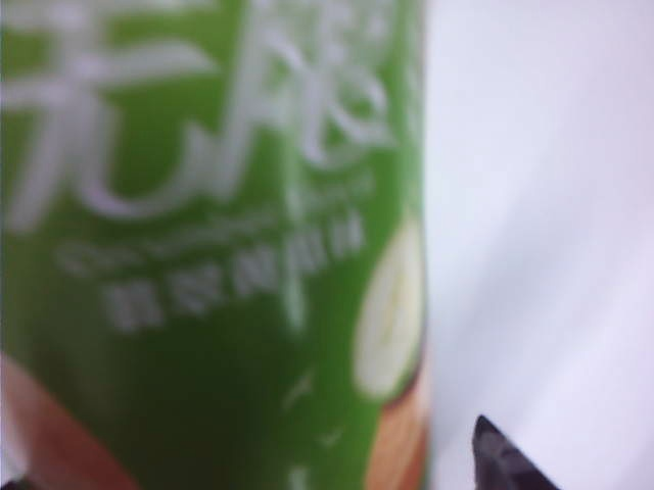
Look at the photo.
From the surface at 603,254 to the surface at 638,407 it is 5.4 centimeters.
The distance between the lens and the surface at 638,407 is 13.9 centimeters.
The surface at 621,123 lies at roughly 11.0 centimeters from the camera.
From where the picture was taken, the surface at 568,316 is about 12.4 centimeters away.
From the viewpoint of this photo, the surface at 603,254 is 12.1 centimeters away.
